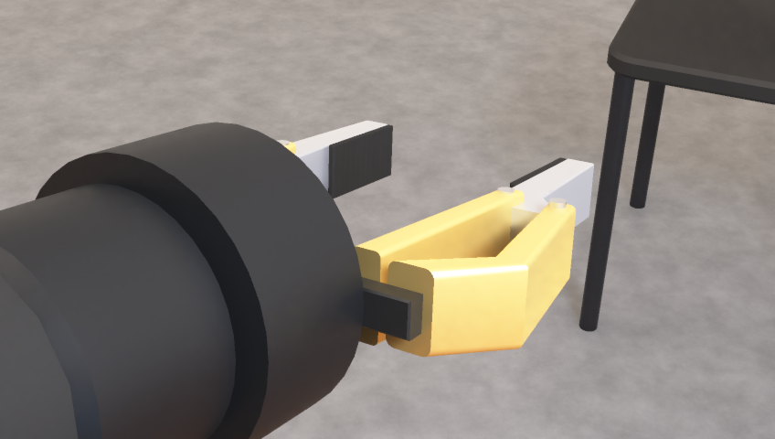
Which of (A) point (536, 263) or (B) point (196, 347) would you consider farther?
(A) point (536, 263)

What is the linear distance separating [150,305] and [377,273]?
6.3 centimetres

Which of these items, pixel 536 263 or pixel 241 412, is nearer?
pixel 241 412

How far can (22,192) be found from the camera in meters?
2.025

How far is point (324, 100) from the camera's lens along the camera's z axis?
2.348 metres

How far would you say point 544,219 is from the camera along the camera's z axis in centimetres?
28.0

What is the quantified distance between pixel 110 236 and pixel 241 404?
1.80 inches

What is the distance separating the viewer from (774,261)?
1886 mm

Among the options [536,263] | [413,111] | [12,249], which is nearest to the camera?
[12,249]

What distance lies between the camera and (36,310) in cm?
19.2

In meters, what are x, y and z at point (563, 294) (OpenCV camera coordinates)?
(0.282, 0.120, 1.798)

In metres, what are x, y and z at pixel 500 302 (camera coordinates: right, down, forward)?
(0.025, 0.019, 0.251)

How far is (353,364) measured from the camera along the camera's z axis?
64.79 inches

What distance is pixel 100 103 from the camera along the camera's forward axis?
231.7cm

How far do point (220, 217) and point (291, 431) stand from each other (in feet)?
4.403

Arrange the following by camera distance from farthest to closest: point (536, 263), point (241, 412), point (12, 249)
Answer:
point (536, 263) → point (241, 412) → point (12, 249)

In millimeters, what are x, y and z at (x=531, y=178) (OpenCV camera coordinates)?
(41, -12, 320)

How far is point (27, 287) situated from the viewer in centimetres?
19.3

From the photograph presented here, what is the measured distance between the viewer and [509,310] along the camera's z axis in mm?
253

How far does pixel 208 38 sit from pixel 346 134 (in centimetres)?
230.4

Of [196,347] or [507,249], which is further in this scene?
[507,249]

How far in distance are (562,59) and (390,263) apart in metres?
2.347

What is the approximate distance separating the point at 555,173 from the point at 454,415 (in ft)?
4.153
